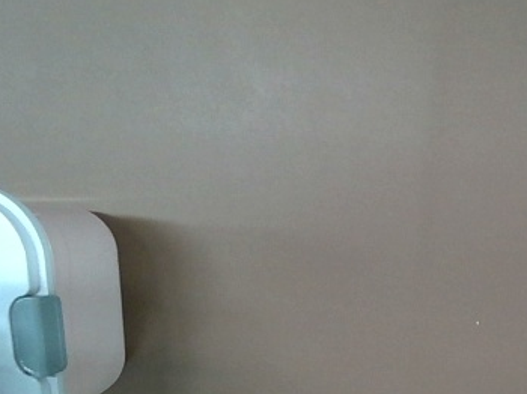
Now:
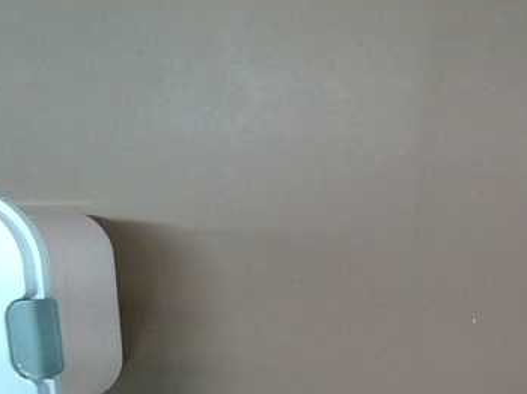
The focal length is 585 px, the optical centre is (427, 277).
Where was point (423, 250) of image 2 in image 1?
[428, 251]
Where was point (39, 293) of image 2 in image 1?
[43, 290]
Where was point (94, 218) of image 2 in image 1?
[98, 215]
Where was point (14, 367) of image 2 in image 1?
[17, 364]
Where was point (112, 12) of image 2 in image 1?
[118, 8]
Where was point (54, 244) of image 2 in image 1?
[58, 240]
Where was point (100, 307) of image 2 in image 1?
[102, 304]
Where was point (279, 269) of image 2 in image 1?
[283, 269]
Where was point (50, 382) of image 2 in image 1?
[52, 379]
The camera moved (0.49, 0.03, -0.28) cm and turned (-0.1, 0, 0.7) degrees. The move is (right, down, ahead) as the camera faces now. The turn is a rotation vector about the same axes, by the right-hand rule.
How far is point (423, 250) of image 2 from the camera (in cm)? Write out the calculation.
In image 1: (428, 251)
Lens distortion: small
With the camera's turn undone = (428, 251) rotated by (0.1, 0, -0.7) degrees = (428, 250)
Disparity in x = 428 - 423 = 5 px, too small to triangulate
Estimated depth ≈ 57.5 cm
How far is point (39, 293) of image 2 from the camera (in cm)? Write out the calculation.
In image 1: (43, 290)
Lens distortion: small
With the camera's turn undone = (43, 290) rotated by (0.1, 0, -0.7) degrees = (43, 294)
Disparity in x = 43 - 39 = 4 px, too small to triangulate
Estimated depth ≈ 43.3 cm
